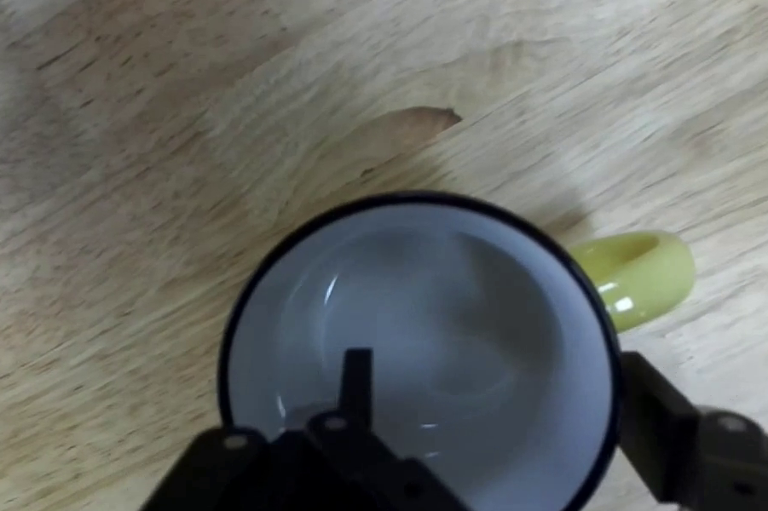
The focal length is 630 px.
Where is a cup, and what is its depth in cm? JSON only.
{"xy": [428, 316], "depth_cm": 21.7}
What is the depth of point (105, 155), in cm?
23.0
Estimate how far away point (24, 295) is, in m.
0.242
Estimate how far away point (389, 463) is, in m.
0.103
